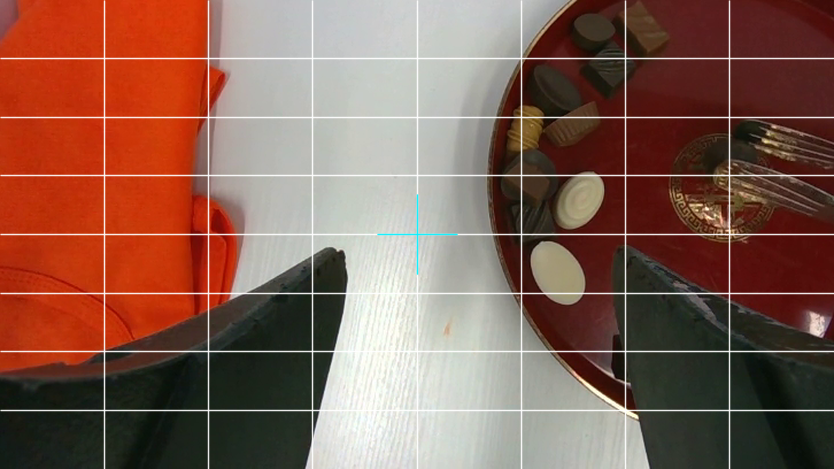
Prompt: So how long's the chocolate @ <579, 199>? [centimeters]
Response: 4.0

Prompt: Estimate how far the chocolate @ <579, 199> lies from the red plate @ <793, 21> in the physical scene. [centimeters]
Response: 19.3

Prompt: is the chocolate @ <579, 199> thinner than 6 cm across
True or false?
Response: true

